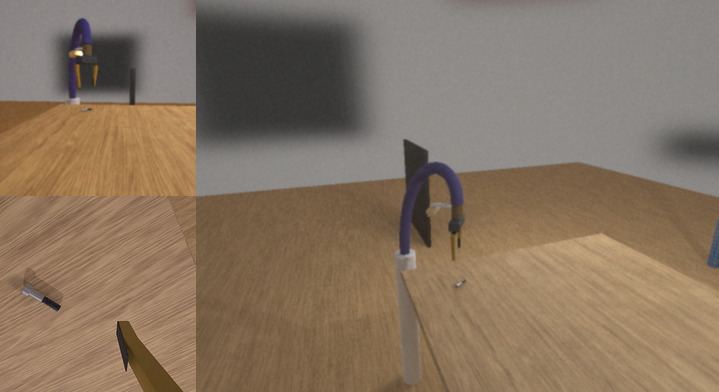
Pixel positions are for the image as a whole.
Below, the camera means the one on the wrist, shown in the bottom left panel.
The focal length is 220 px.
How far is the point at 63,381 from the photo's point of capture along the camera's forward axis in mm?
328

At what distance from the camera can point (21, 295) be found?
27.3 centimetres

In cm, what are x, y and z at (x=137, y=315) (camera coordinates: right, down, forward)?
(5.1, 2.8, 29.3)

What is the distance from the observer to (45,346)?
0.303 metres

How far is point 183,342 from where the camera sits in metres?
0.313

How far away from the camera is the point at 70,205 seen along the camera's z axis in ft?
0.781

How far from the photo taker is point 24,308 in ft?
0.918

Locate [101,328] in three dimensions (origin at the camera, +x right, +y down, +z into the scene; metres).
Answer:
(0.005, 0.047, 0.298)

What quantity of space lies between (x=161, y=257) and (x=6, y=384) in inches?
11.12

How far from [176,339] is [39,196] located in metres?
0.251

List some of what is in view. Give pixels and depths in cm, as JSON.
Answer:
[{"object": "bolt", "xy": [40, 297], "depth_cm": 26.2}]

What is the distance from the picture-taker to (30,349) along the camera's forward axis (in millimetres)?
303

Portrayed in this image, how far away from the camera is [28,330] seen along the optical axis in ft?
0.958

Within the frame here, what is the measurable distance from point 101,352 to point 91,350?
0.049 ft
